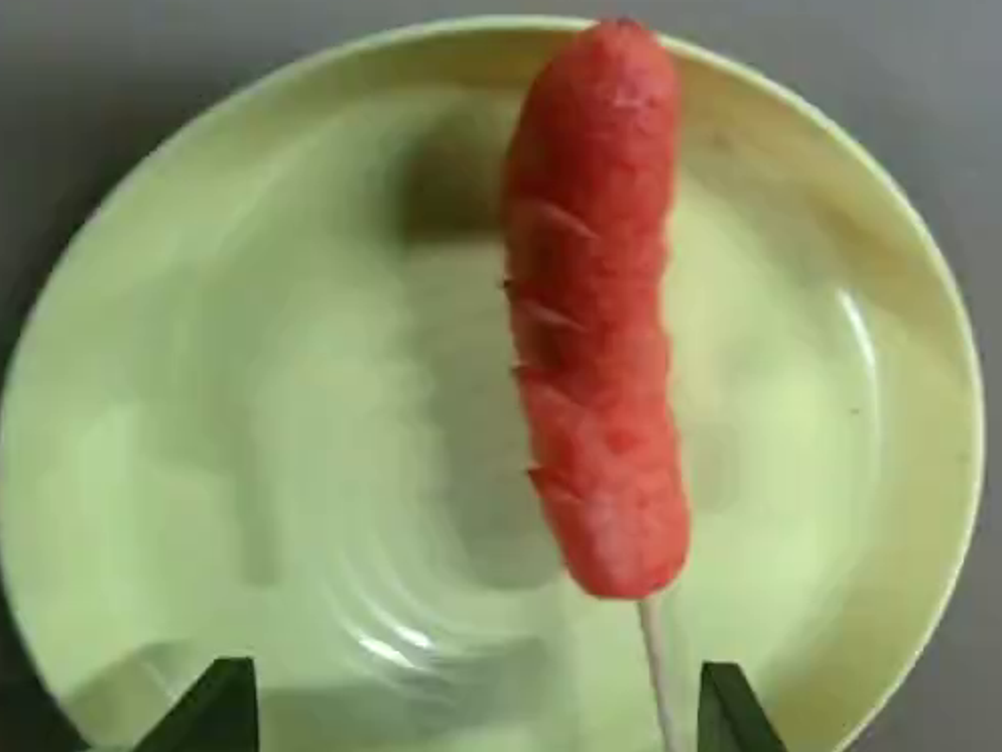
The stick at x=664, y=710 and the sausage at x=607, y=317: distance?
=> Straight line: 9.8 centimetres.
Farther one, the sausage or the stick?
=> I think the stick.
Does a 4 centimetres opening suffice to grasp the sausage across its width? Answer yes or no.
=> yes
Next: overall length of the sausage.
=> 9.3 centimetres end to end.
